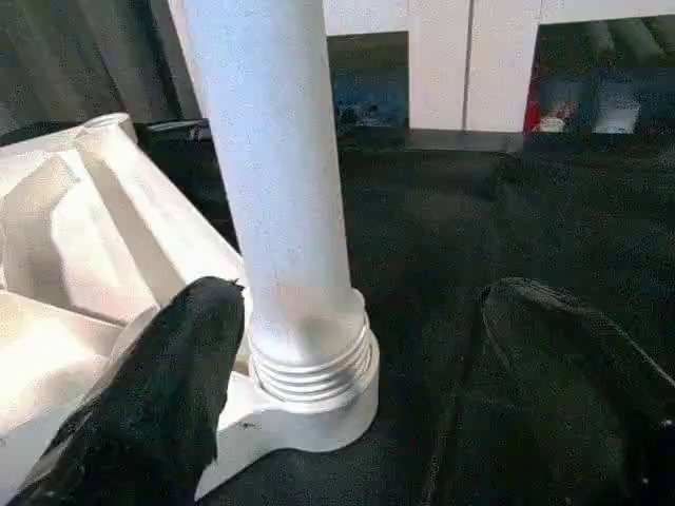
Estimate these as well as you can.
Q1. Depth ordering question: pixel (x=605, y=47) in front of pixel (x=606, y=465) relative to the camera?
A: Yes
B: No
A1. B

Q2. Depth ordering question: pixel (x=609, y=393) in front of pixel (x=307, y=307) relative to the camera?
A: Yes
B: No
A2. A

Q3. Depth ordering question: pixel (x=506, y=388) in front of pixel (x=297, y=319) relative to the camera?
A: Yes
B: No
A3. B

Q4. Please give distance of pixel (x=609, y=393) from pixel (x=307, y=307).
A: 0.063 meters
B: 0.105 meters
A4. B

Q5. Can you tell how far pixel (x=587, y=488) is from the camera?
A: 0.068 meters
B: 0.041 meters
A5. A

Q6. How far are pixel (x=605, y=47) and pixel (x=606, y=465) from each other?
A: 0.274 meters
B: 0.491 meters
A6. B

